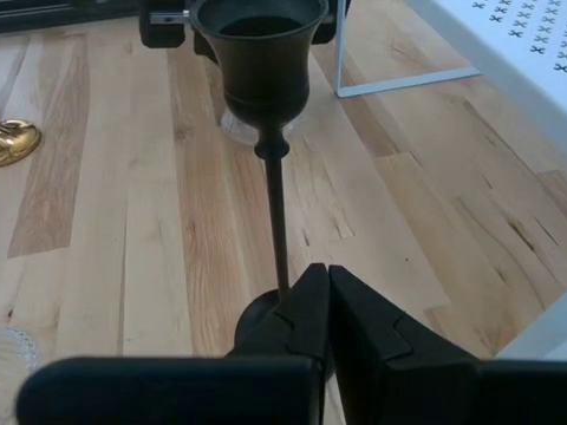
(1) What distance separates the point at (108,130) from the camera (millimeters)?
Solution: 387 mm
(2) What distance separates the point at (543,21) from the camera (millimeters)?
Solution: 185 mm
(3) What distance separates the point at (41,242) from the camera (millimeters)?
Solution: 301 mm
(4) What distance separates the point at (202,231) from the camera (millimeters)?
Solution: 302 mm
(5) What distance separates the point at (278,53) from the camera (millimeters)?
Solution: 87 mm
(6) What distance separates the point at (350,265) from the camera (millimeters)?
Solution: 277 mm
